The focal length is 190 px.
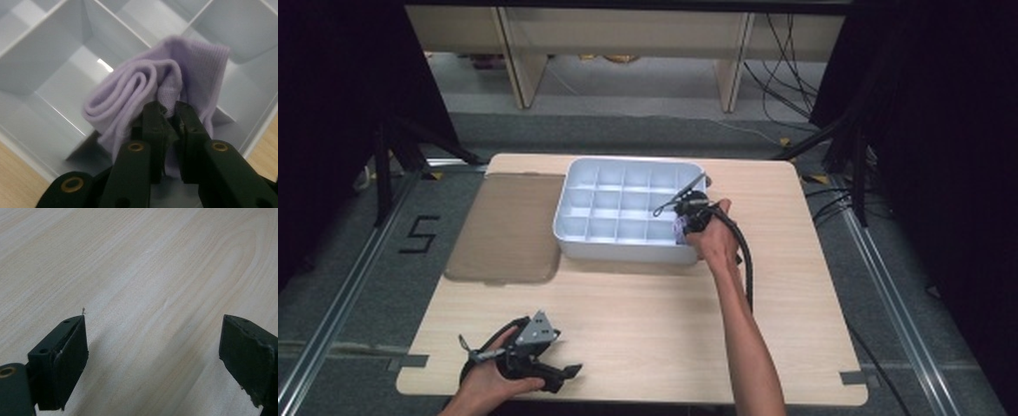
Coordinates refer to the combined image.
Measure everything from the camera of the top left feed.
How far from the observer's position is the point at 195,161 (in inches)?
2.82

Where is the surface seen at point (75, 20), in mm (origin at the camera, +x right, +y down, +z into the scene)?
(-42, -56, 129)

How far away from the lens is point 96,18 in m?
0.129

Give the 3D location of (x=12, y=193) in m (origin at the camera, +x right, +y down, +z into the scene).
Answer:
(-0.094, 0.066, 0.144)

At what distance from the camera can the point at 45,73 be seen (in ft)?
0.481

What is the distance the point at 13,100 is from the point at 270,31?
18.7cm

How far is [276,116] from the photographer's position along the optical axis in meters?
0.174

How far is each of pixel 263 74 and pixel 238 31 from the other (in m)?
0.049

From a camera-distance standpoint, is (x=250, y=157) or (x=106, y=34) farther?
(x=250, y=157)

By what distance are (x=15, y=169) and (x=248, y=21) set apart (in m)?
0.210

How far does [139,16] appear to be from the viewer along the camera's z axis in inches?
6.69

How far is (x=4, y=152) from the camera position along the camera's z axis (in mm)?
147

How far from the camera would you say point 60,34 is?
4.98 inches

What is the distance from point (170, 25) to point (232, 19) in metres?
0.052

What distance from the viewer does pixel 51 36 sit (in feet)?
0.400

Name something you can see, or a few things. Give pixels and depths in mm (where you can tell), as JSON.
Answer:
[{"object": "tray", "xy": [16, 65], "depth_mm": 115}, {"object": "folded lilac cloth", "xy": [138, 93]}]

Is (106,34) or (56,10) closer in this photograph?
(56,10)

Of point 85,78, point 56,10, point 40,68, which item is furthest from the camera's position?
point 85,78
